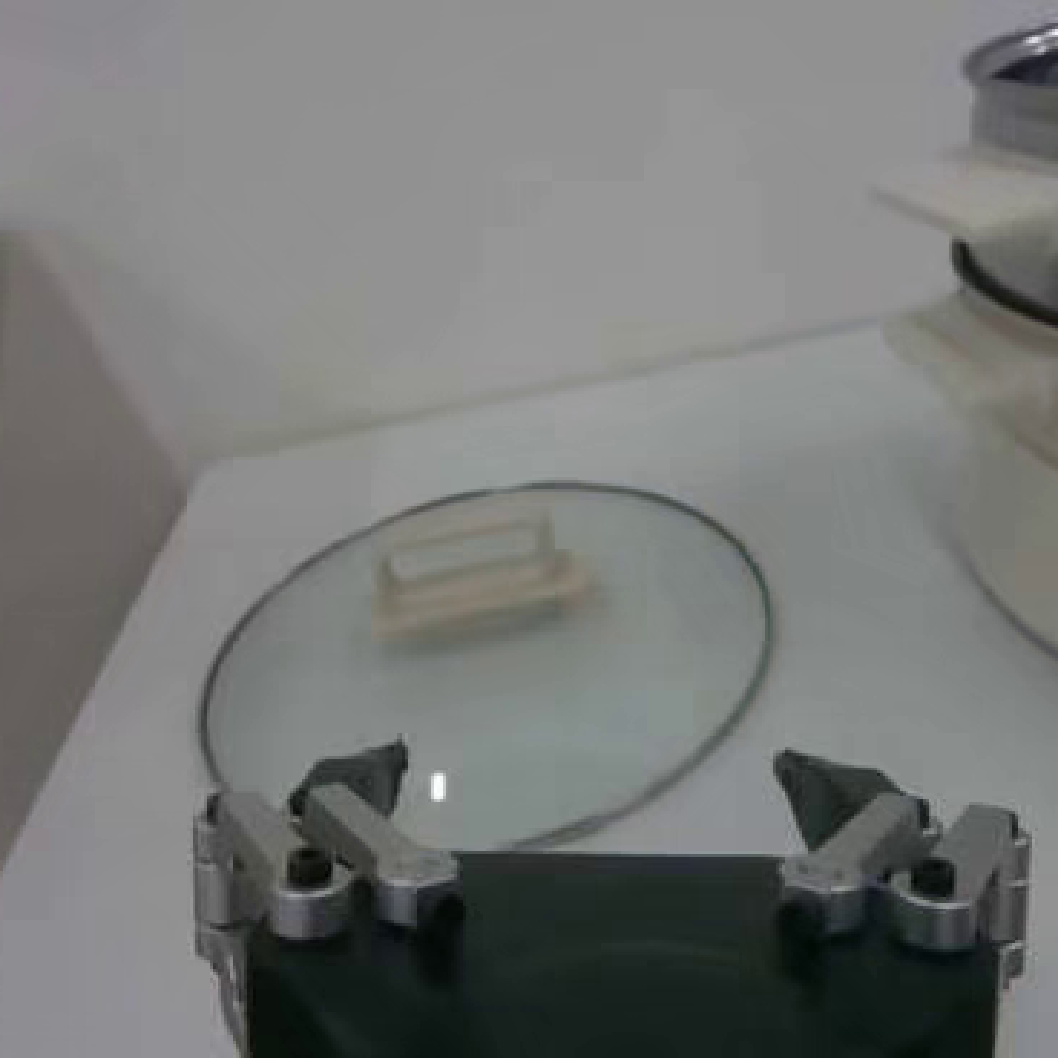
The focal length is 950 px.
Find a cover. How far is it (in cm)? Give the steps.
Pixel: (487, 662)
Edges: (211, 667), (766, 667)
Size in the image = 766 − 211 = 555 px
Real size ≈ 27.8 cm
Distance from the camera = focal length × real size ÷ size in the image = 950 × 27.8 ÷ 555 = 47.6 cm
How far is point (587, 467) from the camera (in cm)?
60.1
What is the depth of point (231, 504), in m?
0.646
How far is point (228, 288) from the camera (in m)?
0.659
